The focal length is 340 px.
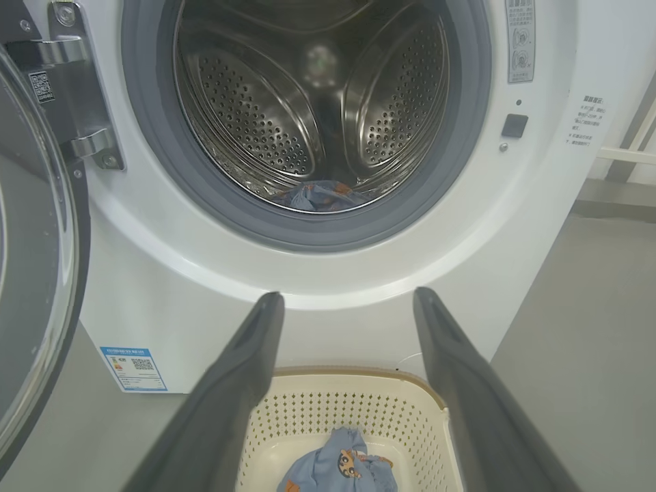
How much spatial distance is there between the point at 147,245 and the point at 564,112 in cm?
45.8

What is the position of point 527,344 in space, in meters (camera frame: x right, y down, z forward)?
(0.437, 0.217, 0.679)

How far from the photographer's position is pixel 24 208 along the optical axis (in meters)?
0.220

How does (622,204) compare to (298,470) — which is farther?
(622,204)

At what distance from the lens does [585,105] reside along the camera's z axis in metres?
0.300

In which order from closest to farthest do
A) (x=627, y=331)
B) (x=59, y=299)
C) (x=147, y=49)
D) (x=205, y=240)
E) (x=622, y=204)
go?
(x=59, y=299) → (x=147, y=49) → (x=205, y=240) → (x=627, y=331) → (x=622, y=204)

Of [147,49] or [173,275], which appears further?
[173,275]

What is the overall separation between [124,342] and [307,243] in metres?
0.298

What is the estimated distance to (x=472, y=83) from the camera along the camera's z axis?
1.013 ft

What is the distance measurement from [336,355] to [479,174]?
319 mm

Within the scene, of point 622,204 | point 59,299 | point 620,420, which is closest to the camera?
point 59,299

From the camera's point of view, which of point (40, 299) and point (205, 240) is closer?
point (40, 299)

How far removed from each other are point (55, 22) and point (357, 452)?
0.572 meters

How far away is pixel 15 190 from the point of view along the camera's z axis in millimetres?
218

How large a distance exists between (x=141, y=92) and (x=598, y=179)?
1782 mm

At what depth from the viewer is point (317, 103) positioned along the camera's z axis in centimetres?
65.9

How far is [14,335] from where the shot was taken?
221mm

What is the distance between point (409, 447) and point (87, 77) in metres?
0.596

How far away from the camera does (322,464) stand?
1.433 ft

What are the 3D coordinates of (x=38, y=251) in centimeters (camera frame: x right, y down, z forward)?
(-18.2, 0.4, 22.1)

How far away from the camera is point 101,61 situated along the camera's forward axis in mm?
307

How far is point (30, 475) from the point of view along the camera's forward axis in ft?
1.507

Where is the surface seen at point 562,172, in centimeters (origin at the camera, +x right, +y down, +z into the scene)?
(25.1, -7.9, 33.7)
